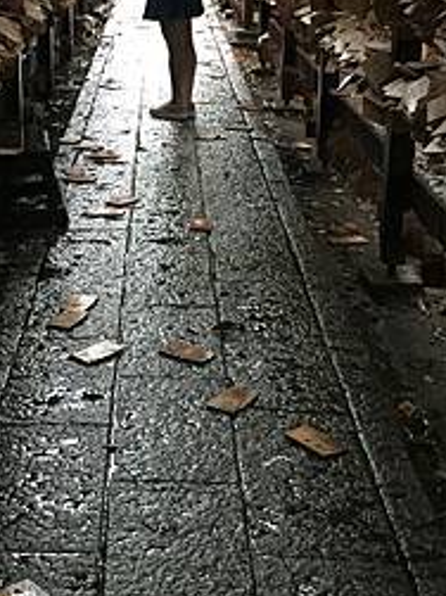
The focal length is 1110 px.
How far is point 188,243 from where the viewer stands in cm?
583

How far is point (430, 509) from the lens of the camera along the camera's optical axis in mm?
3339

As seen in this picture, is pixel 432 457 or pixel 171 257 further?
pixel 171 257

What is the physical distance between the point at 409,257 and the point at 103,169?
2651mm

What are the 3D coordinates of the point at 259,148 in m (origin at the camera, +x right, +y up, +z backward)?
(0.26, 1.09, -8.04)

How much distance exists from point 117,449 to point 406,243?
2.32 m

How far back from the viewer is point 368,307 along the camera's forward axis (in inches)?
198

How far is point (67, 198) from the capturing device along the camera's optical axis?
6659 millimetres

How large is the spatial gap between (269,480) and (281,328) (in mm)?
1313

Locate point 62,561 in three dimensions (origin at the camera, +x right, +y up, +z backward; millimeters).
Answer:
(-429, -702, -2980)

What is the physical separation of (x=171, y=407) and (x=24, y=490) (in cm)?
76

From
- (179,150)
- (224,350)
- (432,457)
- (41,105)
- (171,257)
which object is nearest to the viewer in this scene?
(432,457)

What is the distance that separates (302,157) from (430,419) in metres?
4.18

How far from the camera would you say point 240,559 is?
3.04m

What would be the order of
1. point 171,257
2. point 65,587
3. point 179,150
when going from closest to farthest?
1. point 65,587
2. point 171,257
3. point 179,150

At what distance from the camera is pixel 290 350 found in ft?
14.7

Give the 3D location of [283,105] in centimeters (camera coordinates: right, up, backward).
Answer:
(54, 173, -995)

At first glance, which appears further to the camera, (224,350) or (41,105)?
(41,105)

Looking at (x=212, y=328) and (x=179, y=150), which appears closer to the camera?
(x=212, y=328)

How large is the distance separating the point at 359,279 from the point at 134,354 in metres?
1.42

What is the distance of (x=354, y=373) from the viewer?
4275mm

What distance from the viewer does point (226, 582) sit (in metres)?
2.93

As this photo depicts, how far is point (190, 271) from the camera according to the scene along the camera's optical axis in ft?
17.6
